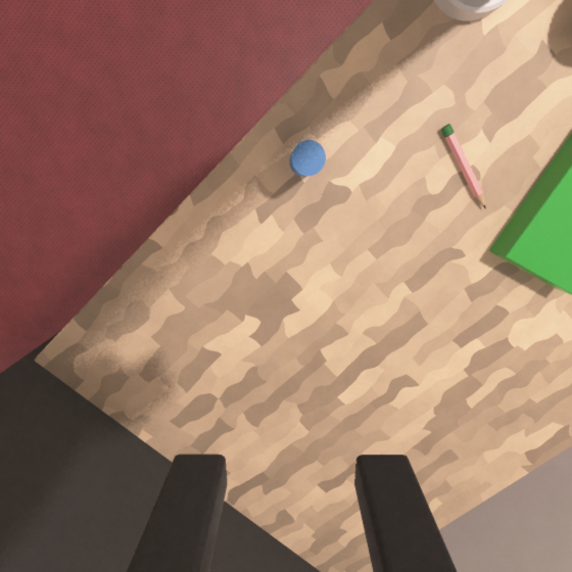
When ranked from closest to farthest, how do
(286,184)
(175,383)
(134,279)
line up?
1. (286,184)
2. (134,279)
3. (175,383)

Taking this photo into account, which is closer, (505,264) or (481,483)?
(505,264)

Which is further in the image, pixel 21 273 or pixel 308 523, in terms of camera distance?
pixel 21 273

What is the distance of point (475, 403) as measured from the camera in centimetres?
46.5

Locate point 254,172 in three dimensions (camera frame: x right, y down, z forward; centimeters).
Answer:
(-3.4, -12.4, 36.7)

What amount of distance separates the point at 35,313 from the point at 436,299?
1.257 m

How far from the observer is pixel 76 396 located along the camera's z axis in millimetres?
441

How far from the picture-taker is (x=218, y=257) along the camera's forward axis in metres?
0.395

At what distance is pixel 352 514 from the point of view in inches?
20.61

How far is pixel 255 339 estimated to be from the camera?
0.428 m

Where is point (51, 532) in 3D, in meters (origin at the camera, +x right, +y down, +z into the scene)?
(-0.224, 0.235, 0.322)

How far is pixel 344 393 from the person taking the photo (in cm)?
45.6

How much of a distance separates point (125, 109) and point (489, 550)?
1.341 m

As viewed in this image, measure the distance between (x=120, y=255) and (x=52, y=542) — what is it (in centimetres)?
89.2

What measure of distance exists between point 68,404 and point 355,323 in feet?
1.232

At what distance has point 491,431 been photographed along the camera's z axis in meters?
0.480

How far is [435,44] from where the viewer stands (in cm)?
33.4

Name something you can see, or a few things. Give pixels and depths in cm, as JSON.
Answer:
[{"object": "cylinder", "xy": [307, 158], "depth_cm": 29.6}, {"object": "pencil", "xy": [463, 163], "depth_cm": 36.0}]
